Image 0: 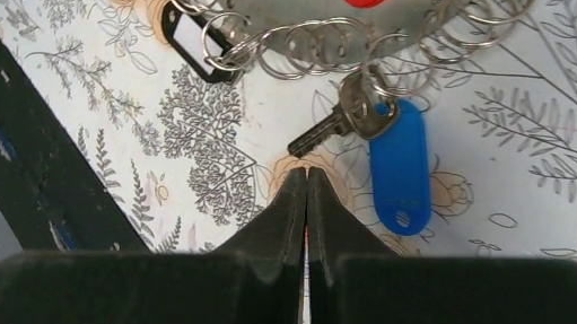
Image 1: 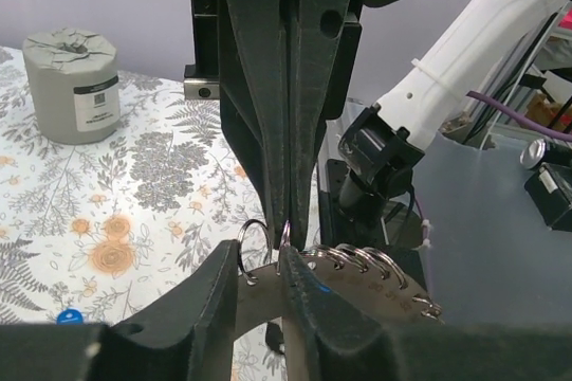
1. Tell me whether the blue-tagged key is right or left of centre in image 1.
left
